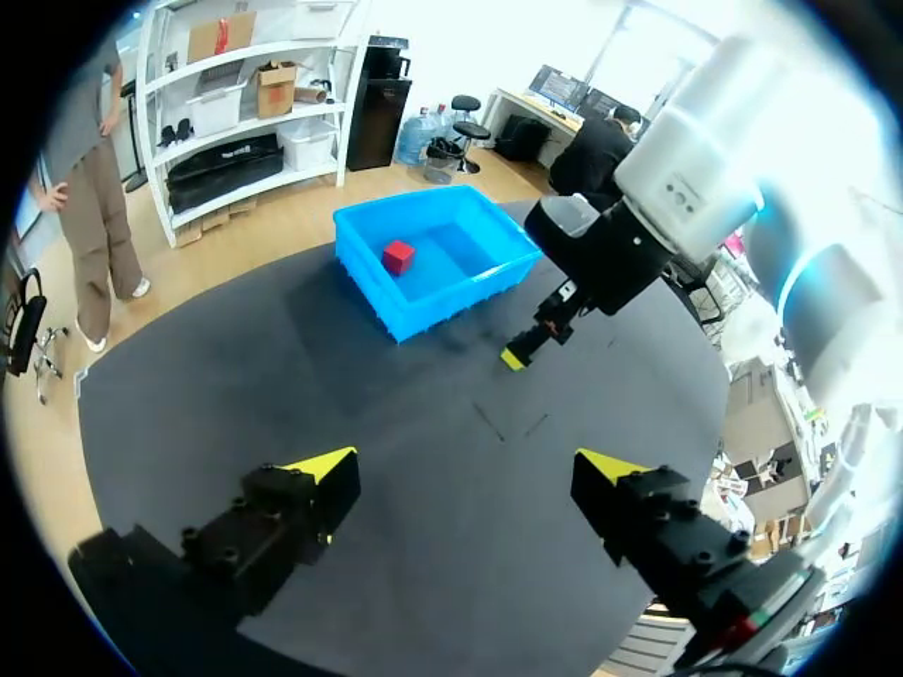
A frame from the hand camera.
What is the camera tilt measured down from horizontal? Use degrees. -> 54 deg.
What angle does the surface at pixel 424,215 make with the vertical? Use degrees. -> 5 deg.
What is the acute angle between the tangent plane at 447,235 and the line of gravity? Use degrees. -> 87 deg.
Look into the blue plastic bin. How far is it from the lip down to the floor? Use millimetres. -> 68 mm.
